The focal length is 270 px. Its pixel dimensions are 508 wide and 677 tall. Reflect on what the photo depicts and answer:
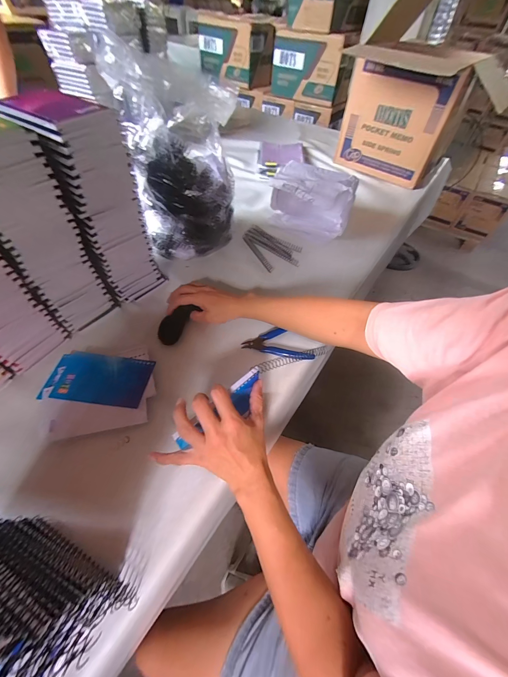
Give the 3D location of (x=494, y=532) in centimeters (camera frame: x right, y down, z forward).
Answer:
(14.7, 11.8, 16.0)

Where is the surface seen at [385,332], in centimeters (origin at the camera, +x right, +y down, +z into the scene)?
(15.6, -0.7, 31.7)

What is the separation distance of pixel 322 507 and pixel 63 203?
1.942 feet

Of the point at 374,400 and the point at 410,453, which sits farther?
the point at 374,400

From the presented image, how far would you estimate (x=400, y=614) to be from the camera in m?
0.168

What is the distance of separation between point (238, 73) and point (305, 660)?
2356 mm

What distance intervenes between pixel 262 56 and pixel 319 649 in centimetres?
246.8

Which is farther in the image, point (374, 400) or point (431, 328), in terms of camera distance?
point (374, 400)

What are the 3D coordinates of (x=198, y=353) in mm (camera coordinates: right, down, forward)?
(-94, 26, 464)

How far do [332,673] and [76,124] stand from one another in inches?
23.57

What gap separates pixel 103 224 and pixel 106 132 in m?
0.117

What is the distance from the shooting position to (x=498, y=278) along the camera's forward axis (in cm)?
190.2

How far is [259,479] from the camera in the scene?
304 mm

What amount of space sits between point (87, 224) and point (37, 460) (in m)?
0.325

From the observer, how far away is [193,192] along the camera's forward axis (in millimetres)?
473

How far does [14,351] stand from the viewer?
1.325ft

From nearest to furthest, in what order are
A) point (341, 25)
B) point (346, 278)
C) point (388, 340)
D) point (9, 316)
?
point (388, 340)
point (9, 316)
point (346, 278)
point (341, 25)

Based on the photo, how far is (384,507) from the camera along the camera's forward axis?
0.253 m

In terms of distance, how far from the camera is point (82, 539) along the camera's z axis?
0.982 ft

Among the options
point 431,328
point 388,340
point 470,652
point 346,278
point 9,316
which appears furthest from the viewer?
point 346,278

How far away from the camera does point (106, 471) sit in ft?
1.144

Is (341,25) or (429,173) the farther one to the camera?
(341,25)

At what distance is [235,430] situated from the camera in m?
0.305
